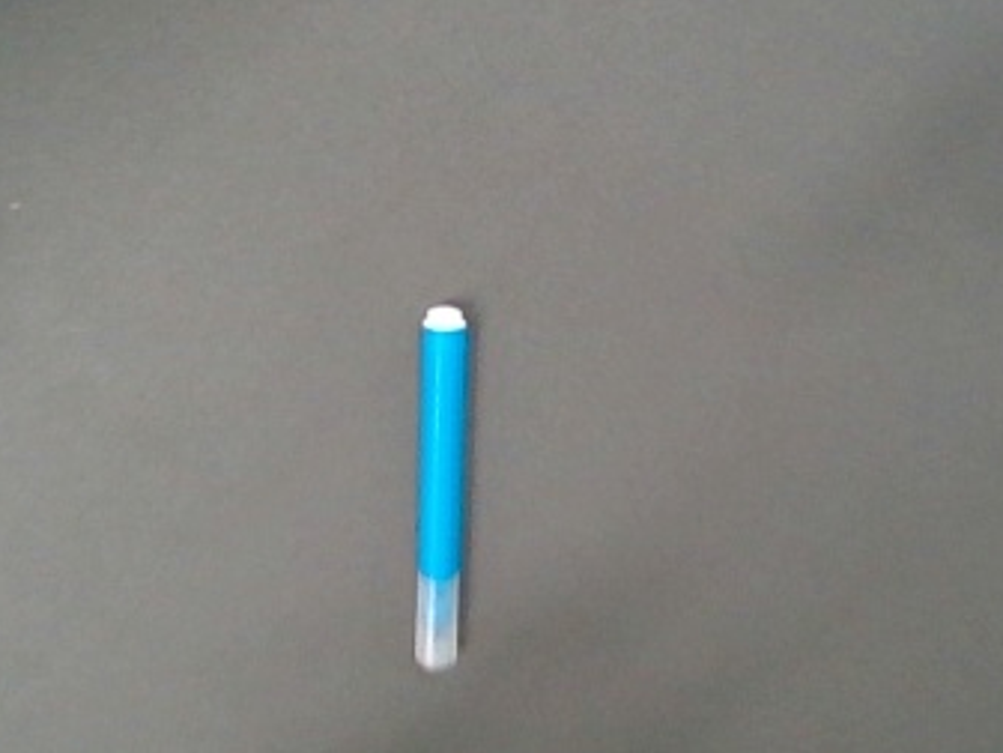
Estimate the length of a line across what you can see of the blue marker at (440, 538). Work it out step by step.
Physical size ≈ 13.6 cm
Opposite edges: (438, 667), (446, 306)
Apparent size = √((446 − 438)² + (667 − 306)²) = 361 px
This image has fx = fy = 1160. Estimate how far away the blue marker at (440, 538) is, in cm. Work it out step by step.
Distance = focal length × physical size ÷ apparent size = 1160 × 13.6 ÷ 361 = 43.7 cm
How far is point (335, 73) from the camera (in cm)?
38.9
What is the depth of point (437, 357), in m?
0.40
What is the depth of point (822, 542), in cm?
42.7
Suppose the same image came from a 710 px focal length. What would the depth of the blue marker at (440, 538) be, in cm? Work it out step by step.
Distance = focal length × physical size ÷ apparent size = 710 × 13.6 ÷ 361 = 26.7 cm
